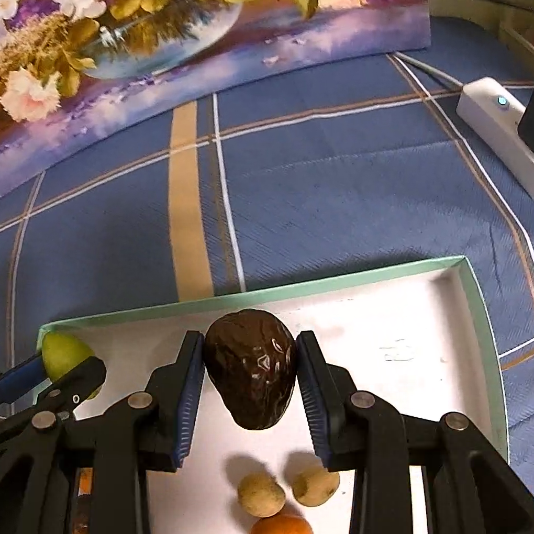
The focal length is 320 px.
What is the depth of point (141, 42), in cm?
24.5
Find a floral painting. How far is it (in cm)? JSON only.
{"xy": [143, 13], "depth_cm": 22.1}
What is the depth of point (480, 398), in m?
0.130
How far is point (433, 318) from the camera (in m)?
0.164
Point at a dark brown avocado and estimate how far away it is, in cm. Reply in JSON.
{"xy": [251, 366], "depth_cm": 10.0}
